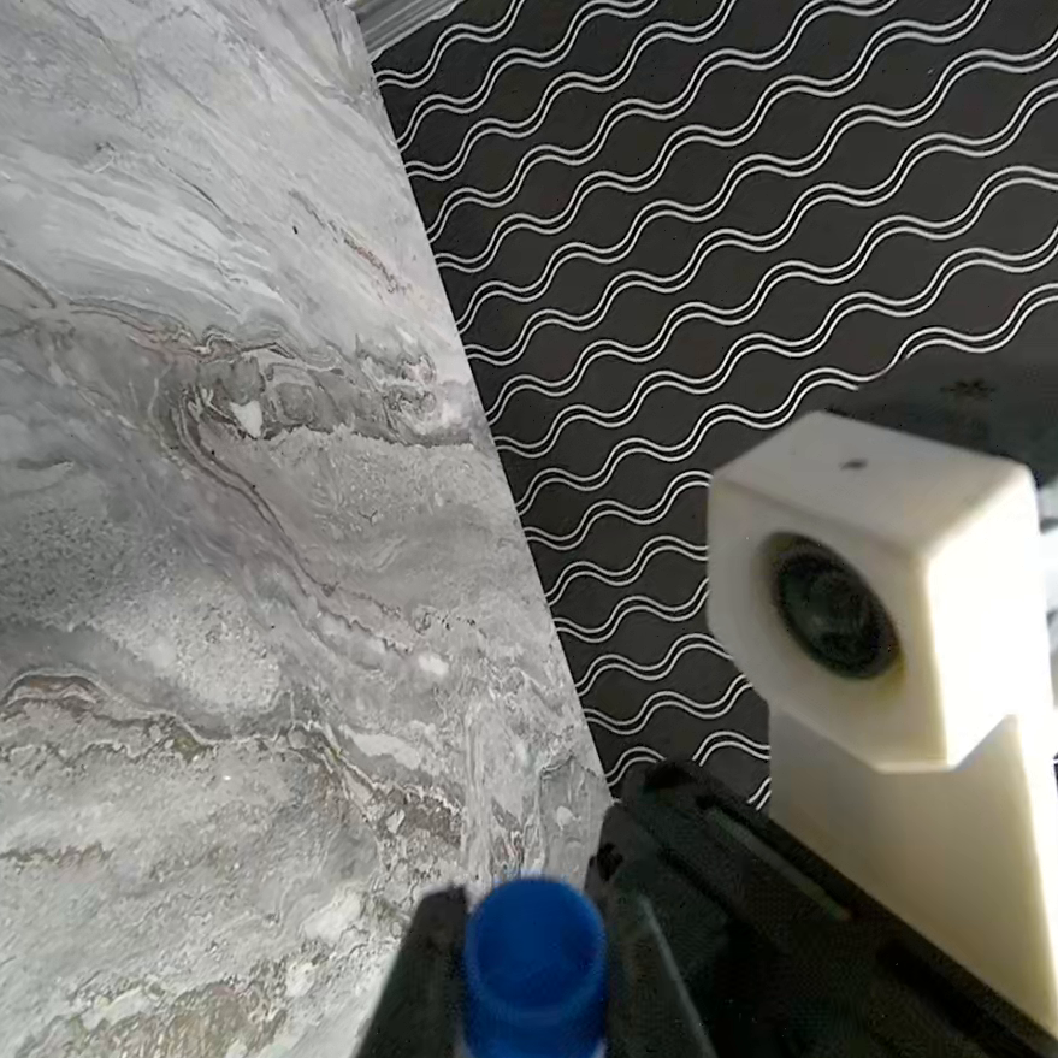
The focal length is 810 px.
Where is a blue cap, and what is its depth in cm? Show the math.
Pixel: (531, 935)
Opposite edges: (465, 1011), (604, 1011)
Span in pixels = 604 - 465 = 139 px
Physical span ~ 1.3 cm
Distance from the camera = focal length * physical span / span in pixels = 810 * 1.3 / 139 = 7.6 cm
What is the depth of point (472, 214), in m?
0.715
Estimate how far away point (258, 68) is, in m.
0.495
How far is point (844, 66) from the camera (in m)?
0.599
